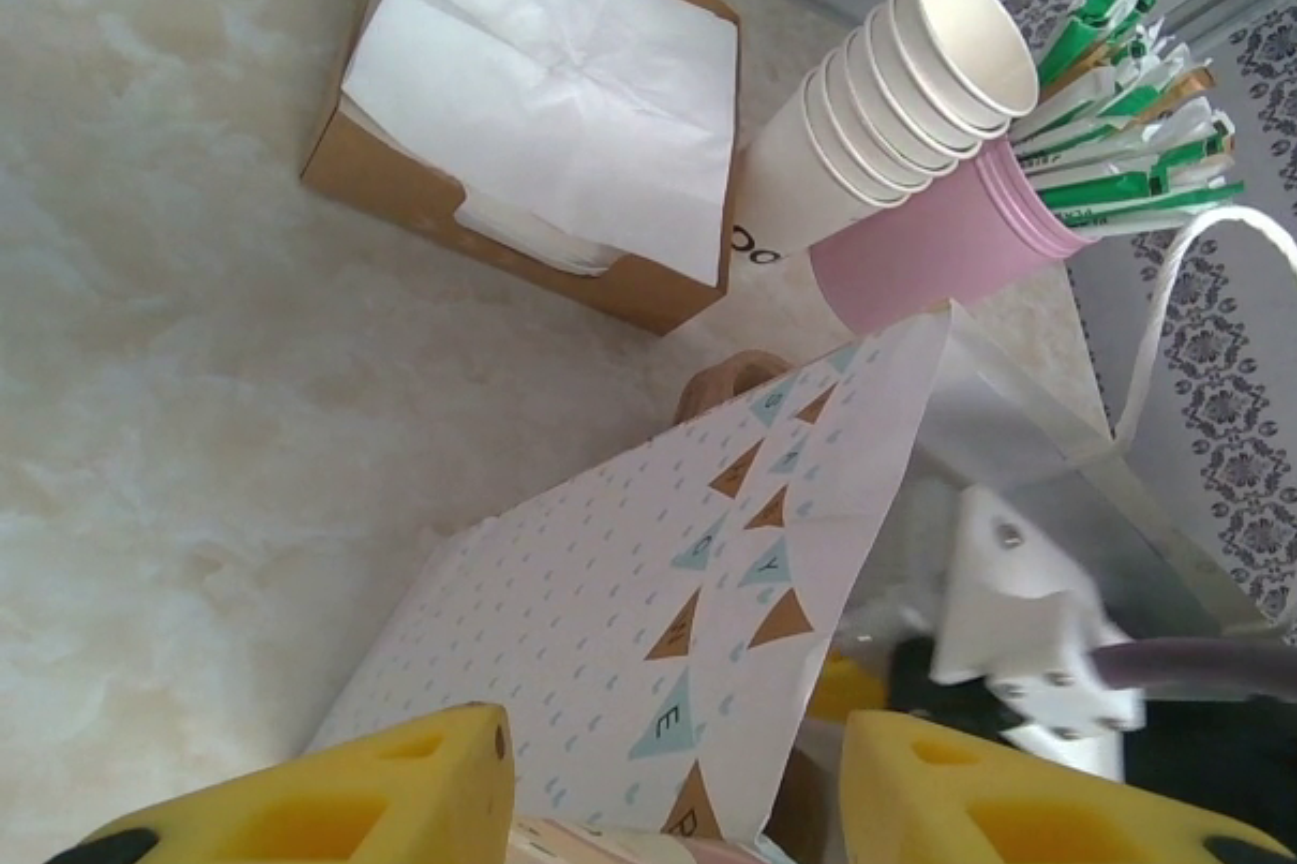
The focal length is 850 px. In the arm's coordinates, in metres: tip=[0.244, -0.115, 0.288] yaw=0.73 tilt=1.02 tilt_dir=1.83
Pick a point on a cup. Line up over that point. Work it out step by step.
Cup: pixel (959, 37)
Where the gripper would land: (215, 778)
Error right in the image ~ 0.228 m
Error up in the image ~ 0.338 m
Image right, in the arm's axes = (cos(yaw), sin(yaw)) = (cos(0.73), sin(0.73)) = (0.745, 0.667)
Image up, in the arm's axes = (-sin(yaw), cos(yaw)) = (-0.667, 0.745)
Move = error right * image right + error up * image up = 0.228 * (0.745, 0.667) + 0.338 * (-0.667, 0.745) = (-0.056, 0.404) m
New position = tip + move = (0.244, -0.115) + (-0.056, 0.404) = (0.188, 0.289) m
Length of the move = sqrt((-0.056)**2 + 0.404**2) = 0.408 m
Lined up to begin with (within 0.02 m)? 0.408 >= 0.02, so no
